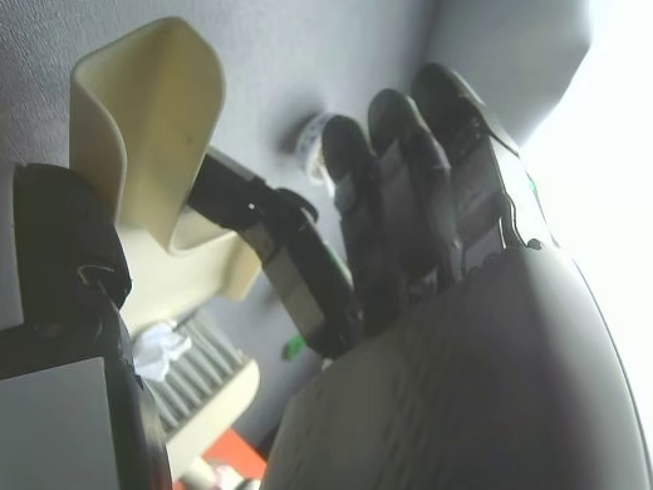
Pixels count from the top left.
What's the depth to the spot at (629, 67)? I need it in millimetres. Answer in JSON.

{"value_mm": 234}

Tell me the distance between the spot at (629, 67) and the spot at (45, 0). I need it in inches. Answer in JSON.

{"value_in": 11.2}

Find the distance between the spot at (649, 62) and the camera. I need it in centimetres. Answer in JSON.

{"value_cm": 22.8}

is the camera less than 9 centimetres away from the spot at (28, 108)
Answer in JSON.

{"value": false}

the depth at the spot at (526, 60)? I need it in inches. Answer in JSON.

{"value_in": 9.7}

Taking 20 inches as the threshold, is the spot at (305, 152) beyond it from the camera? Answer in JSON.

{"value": false}

